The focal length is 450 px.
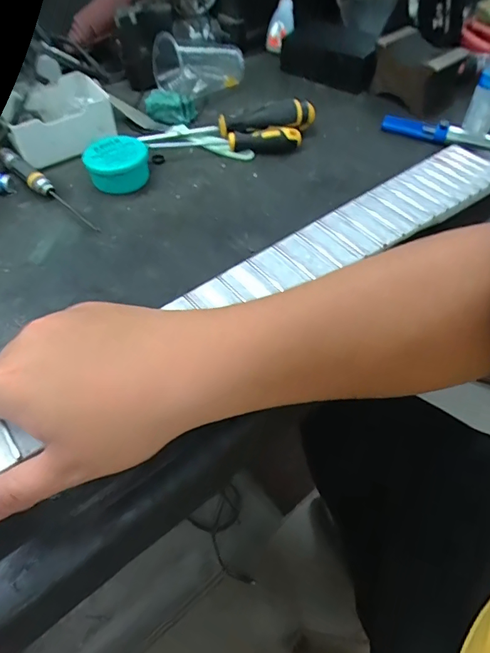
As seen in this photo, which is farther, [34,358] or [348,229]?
[348,229]

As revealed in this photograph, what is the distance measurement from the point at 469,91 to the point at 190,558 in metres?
0.927

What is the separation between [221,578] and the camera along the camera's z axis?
901mm

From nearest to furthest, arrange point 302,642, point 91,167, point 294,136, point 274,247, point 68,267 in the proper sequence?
1. point 274,247
2. point 68,267
3. point 91,167
4. point 294,136
5. point 302,642

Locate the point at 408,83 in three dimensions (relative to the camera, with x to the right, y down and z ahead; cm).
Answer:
(19.4, -29.0, 53.1)

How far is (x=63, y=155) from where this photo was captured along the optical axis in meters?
0.480

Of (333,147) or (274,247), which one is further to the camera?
(333,147)

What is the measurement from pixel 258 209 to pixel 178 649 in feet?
2.763

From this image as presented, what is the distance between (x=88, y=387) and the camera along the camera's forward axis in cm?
22.5

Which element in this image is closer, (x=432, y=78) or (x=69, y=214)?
(x=69, y=214)

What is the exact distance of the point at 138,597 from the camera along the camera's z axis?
869 millimetres

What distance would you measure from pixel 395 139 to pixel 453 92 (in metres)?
0.103

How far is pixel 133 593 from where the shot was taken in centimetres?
86.9

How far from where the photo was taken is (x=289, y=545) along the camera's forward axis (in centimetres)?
96.0

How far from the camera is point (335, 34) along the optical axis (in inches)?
23.69

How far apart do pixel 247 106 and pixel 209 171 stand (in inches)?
5.17

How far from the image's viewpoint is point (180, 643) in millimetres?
850

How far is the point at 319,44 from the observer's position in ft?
1.949

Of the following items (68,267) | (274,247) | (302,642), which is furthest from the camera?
(302,642)

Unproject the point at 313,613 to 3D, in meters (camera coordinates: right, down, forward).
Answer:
(0.134, 0.561, 0.872)

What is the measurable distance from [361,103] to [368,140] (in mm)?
80

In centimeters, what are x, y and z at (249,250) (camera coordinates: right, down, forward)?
(0.4, -7.0, 41.2)

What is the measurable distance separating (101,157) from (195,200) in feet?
0.339
